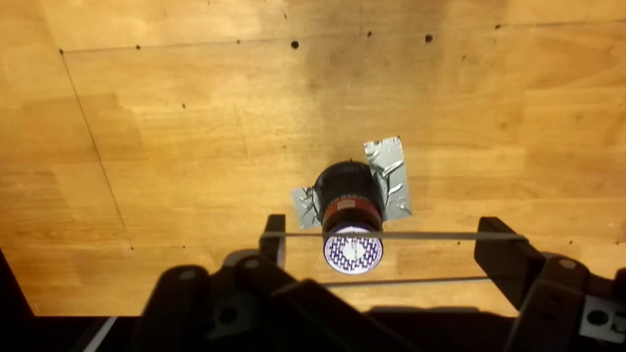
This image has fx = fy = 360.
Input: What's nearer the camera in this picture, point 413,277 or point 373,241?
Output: point 373,241
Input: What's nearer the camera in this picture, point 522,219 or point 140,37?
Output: point 140,37
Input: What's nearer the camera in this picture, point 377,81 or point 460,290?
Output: point 377,81
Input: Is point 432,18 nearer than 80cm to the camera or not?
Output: yes
